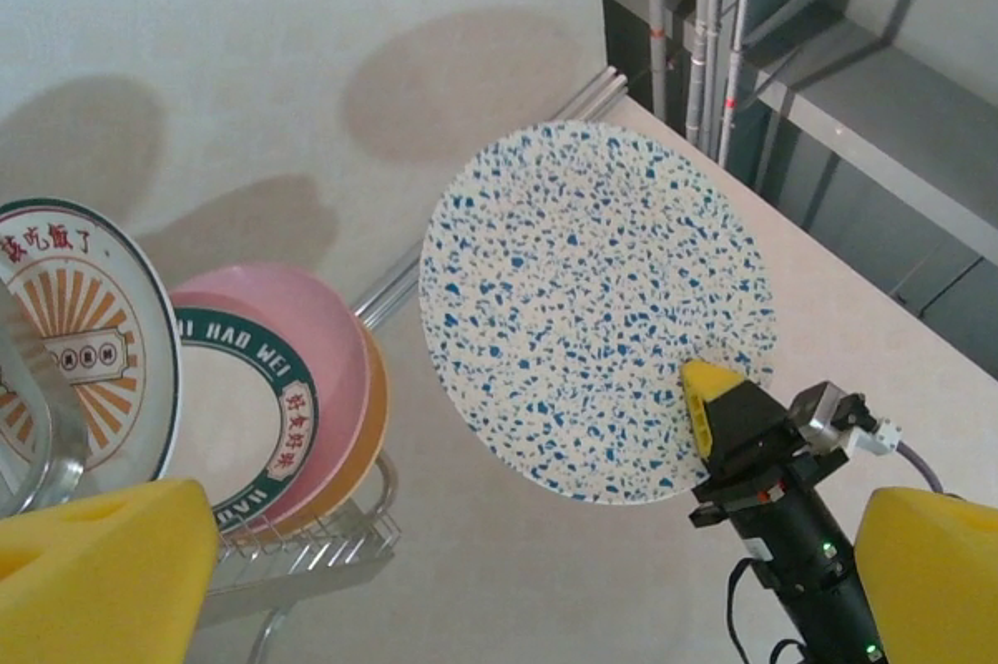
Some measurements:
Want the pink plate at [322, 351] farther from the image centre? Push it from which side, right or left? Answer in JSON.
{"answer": "right"}
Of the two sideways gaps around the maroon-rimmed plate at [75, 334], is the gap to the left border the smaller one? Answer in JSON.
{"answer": "yes"}
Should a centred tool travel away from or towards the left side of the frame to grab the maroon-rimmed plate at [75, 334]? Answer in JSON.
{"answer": "towards"}
